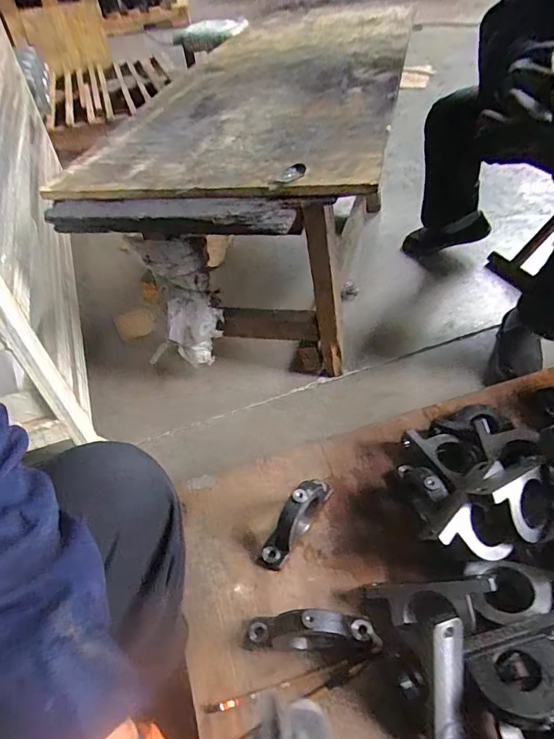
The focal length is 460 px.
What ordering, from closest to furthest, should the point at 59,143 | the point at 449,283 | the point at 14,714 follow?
1. the point at 14,714
2. the point at 449,283
3. the point at 59,143

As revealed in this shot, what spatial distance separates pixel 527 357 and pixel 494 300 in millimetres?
245

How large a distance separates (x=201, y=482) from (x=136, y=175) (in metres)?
0.485

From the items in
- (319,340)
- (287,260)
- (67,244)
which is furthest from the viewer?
(287,260)

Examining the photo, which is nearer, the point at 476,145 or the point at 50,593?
the point at 50,593

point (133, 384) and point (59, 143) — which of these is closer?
point (133, 384)

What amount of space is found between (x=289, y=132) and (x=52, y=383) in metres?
0.540

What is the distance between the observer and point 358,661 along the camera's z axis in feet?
1.707

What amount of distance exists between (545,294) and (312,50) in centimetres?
75.8

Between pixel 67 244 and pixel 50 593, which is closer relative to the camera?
pixel 50 593

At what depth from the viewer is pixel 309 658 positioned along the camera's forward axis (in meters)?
0.525

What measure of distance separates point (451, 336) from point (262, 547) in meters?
0.727

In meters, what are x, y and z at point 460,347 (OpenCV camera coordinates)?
(0.426, -0.044, 1.083)

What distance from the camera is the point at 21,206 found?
0.929 meters

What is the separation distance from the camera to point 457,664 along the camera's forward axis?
0.452 m

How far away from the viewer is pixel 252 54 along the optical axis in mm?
1131

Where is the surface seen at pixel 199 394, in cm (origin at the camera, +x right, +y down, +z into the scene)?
(-17.5, 6.2, 102.0)

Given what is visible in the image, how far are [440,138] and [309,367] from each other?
1.782 ft

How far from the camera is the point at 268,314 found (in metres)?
1.019

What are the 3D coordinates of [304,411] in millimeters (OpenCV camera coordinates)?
(61, 98, 994)

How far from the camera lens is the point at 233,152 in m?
0.720

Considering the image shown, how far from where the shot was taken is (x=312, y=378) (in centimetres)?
104.3

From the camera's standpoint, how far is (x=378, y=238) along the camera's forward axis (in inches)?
55.87
